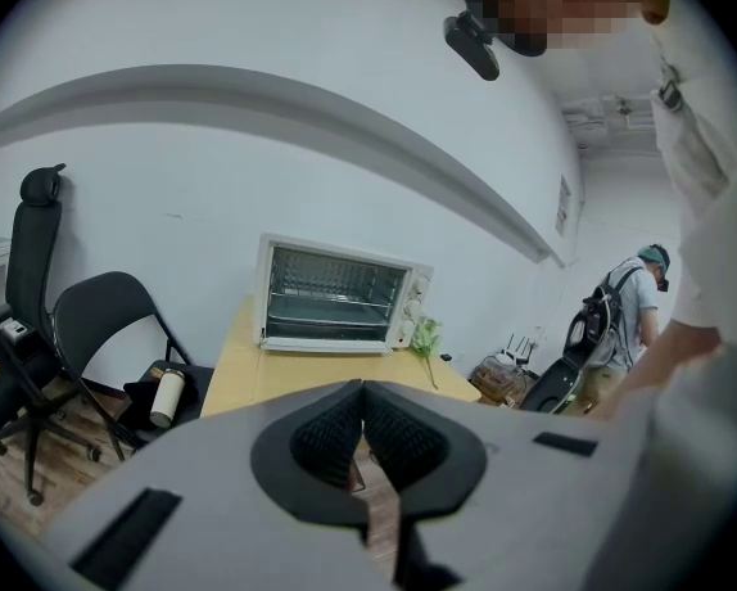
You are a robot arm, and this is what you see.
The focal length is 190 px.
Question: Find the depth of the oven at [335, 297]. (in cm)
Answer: 66.7 cm

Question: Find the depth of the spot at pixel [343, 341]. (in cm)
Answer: 50.5 cm

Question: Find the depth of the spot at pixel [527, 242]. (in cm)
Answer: 145.5 cm

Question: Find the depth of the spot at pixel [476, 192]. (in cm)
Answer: 96.2 cm

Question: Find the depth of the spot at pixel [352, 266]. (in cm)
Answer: 69.7 cm

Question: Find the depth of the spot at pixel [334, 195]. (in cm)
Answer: 71.5 cm

